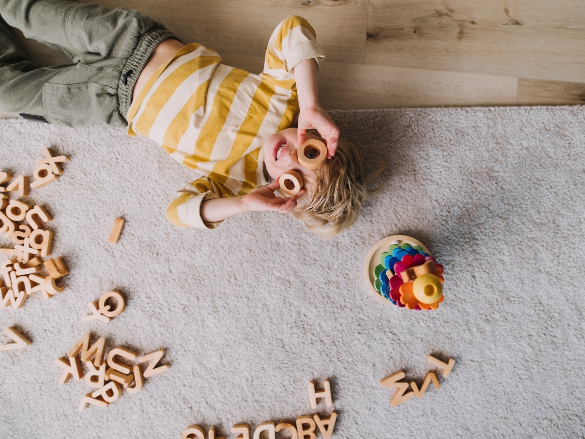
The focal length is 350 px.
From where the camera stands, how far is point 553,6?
930 mm

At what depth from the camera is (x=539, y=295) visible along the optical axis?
91 centimetres

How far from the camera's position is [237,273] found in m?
0.93

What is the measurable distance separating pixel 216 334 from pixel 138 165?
49 cm

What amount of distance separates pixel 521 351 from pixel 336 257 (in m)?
0.53

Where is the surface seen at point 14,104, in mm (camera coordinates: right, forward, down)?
(-644, 819, -266)

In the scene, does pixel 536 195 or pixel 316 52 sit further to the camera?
pixel 536 195

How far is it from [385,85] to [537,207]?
508 mm

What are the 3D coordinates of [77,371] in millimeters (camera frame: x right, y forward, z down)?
(-541, 888, 381)

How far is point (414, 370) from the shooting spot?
0.91 meters

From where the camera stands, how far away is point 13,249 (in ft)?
2.97

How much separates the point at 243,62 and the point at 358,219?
51cm

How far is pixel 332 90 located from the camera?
943 mm

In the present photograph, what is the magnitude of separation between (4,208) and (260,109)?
715mm

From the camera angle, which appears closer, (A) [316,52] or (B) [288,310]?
(A) [316,52]

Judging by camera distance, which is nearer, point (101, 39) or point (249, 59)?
point (101, 39)

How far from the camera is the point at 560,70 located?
94cm

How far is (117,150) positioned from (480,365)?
1.09 meters

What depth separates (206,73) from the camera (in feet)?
2.58

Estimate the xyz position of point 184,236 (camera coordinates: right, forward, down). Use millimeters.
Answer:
(-284, 928, 44)

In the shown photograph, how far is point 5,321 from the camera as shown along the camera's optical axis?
0.91 meters
